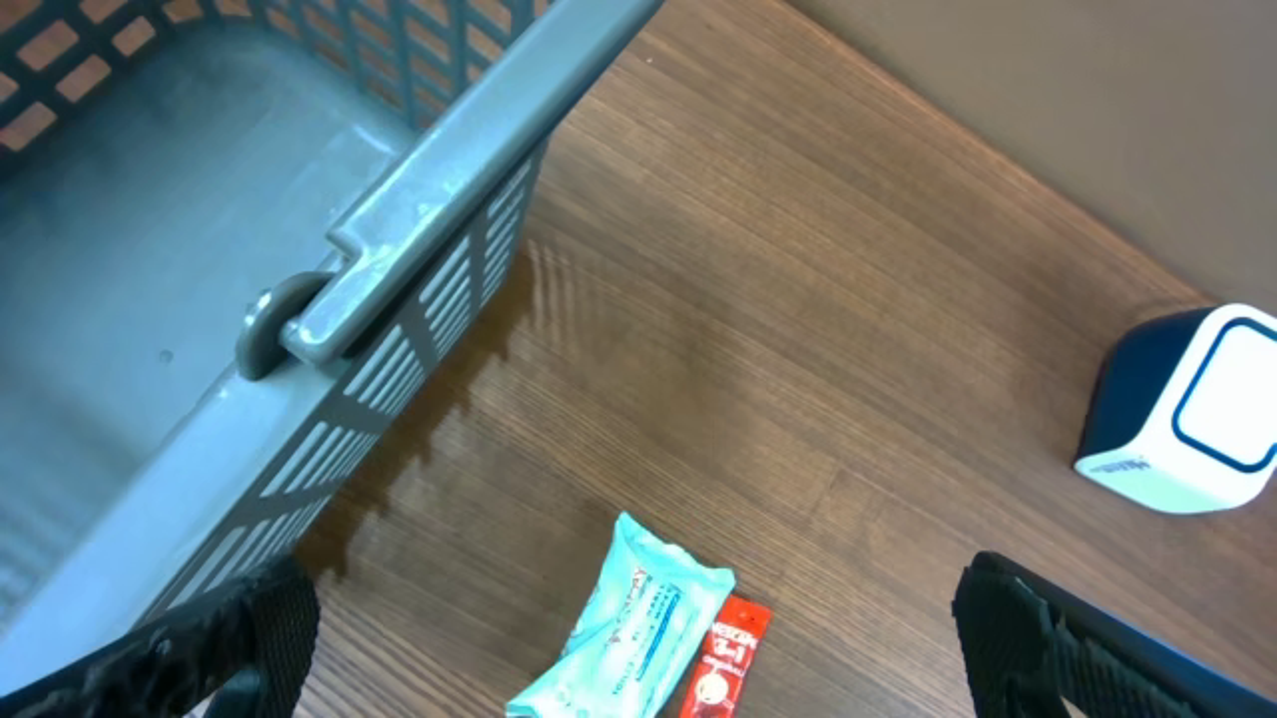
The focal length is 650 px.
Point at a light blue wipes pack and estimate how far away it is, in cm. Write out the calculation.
Pixel: (659, 597)
Endpoints: (579, 619), (678, 679)
Apparent size = √((678 - 579)² + (679 - 619)²) = 116 px
Real size ≈ 6.3 cm
Distance = focal length · real size / apparent size = 650 · 6.3 / 116 = 35.3 cm
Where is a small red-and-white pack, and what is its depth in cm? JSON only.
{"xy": [739, 629], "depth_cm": 37.9}
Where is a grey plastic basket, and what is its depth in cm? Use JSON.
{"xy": [220, 172], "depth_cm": 36.3}
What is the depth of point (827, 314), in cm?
43.8
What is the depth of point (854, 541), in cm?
41.0
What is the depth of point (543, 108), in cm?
14.5
